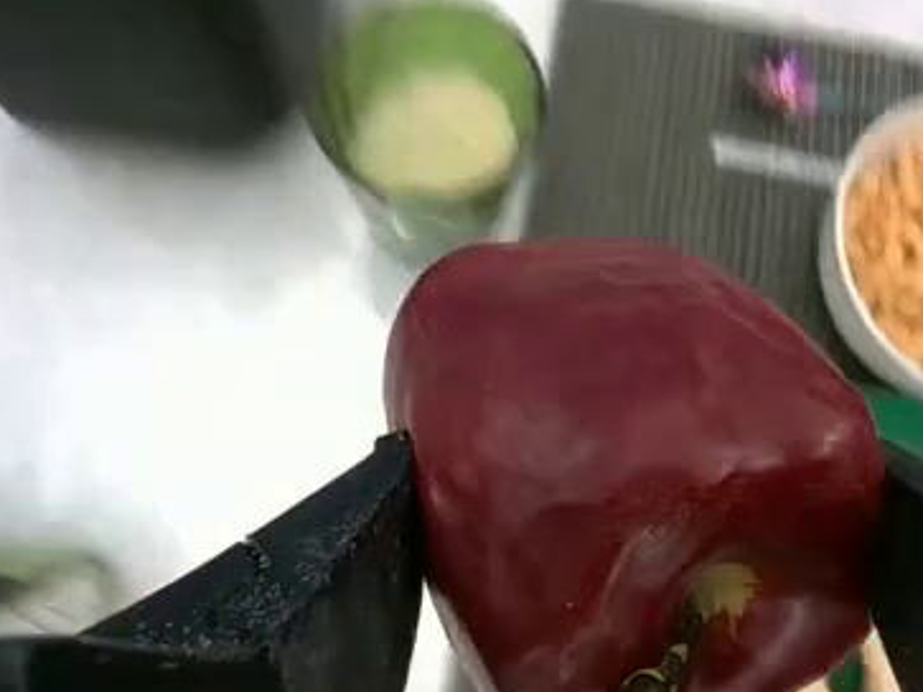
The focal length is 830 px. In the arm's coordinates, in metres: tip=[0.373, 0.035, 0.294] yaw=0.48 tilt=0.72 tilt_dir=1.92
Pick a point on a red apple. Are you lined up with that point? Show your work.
Red apple: pixel (636, 494)
Going straight down, the gripper lands at: (643, 479)
Offset right in the image ≈ -0.005 m
Offset up in the image ≈ -0.006 m
Image right, in the arm's axes = (cos(yaw), sin(yaw)) = (cos(0.48), sin(0.48)) = (0.887, 0.462)
Image up, in the arm's axes = (-sin(yaw), cos(yaw)) = (-0.462, 0.887)
Move = offset right × image right + offset up × image up = -0.005 × (0.887, 0.462) + (-0.006) × (-0.462, 0.887) = (-0.002, -0.008) m
Target = tip + move = (0.373, 0.035) + (-0.002, -0.008) = (0.371, 0.027) m
Distance to move = √((-0.002)² + (-0.008)²) = 0.008 m
Lined up (within 0.02 m)? 0.008 < 0.02, so yes
